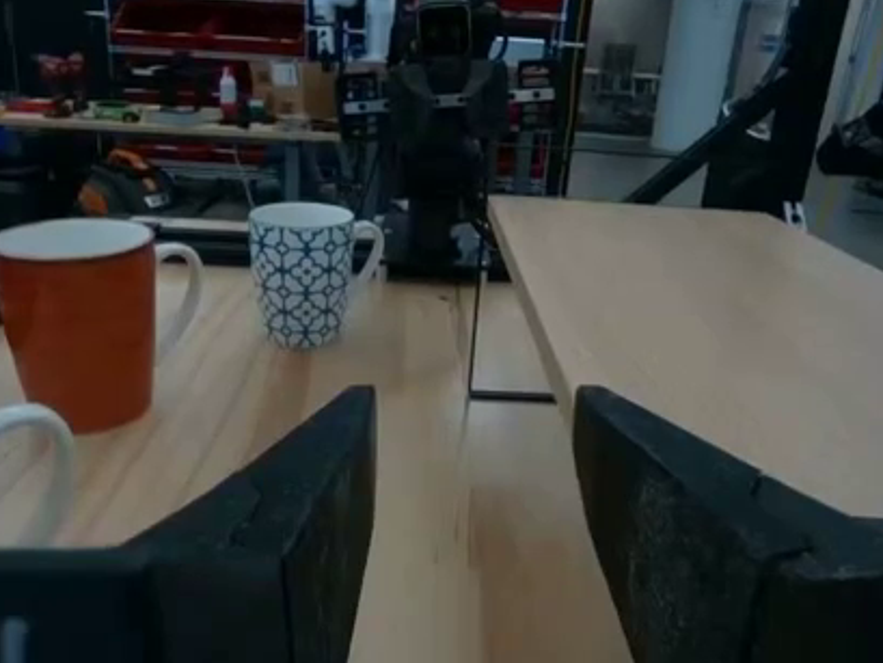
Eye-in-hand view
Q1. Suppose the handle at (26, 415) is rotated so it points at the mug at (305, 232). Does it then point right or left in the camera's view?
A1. right

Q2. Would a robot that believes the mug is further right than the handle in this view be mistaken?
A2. no

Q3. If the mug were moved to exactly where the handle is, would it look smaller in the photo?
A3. no

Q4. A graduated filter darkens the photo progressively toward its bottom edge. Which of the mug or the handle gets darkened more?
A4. the handle

